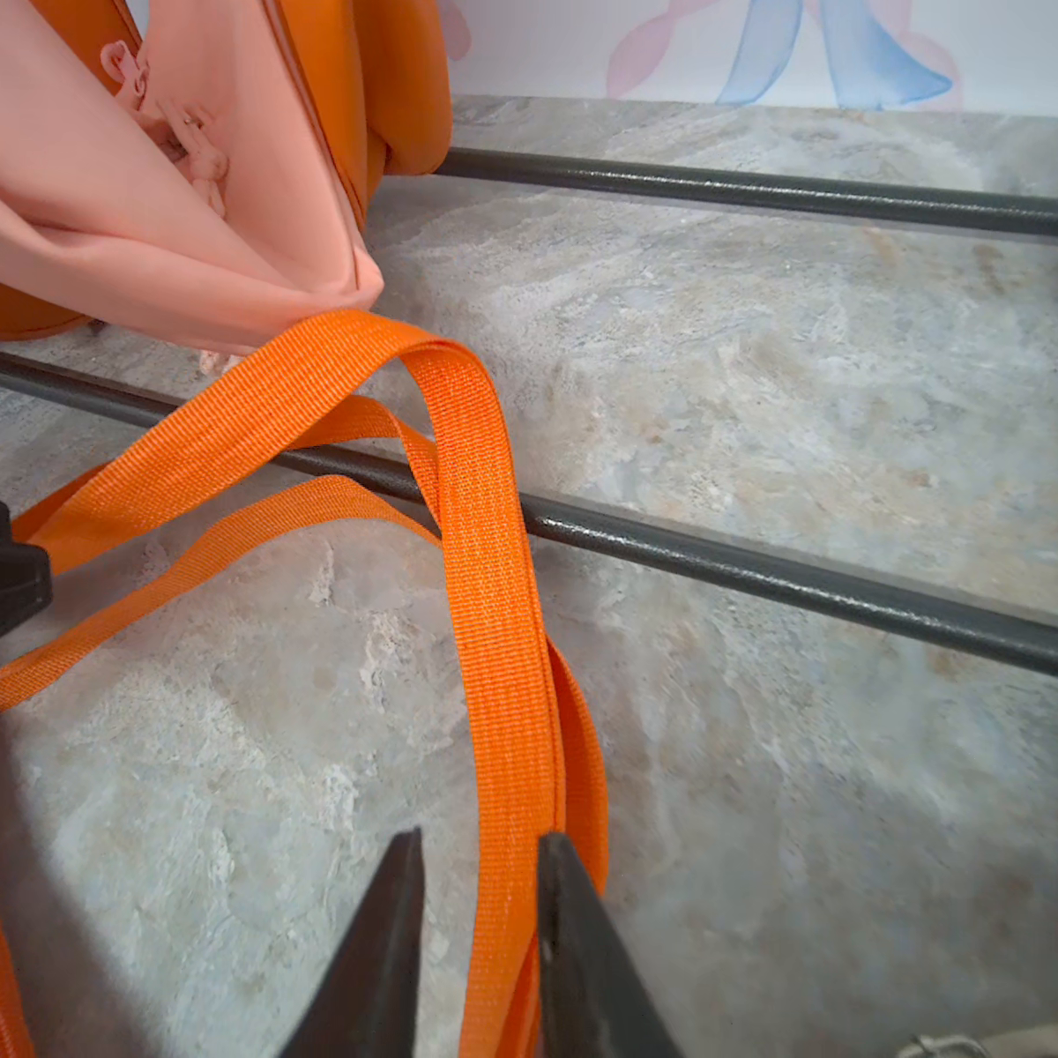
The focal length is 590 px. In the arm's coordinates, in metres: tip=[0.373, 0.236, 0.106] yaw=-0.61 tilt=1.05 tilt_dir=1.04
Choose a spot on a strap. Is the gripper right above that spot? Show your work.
Strap: pixel (488, 594)
Where the gripper would land: (527, 893)
Offset right in the picture ≈ -0.008 m
Offset up in the picture ≈ 0.070 m
Picture right, in the arm's axes = (cos(yaw), sin(yaw)) = (cos(-0.61), sin(-0.61)) = (0.820, -0.573)
Picture up, in the arm's axes = (-sin(yaw), cos(yaw)) = (0.573, 0.820)
Move = offset right × picture right + offset up × picture up = -0.008 × (0.820, -0.573) + 0.070 × (0.573, 0.820) = (0.034, 0.062) m
Goal = tip + move = (0.373, 0.236) + (0.034, 0.062) = (0.407, 0.298) m
Length of the move = √(0.034² + 0.062²) = 0.071 m
Lined up (within 0.02 m)? 0.071 ≥ 0.02, so no
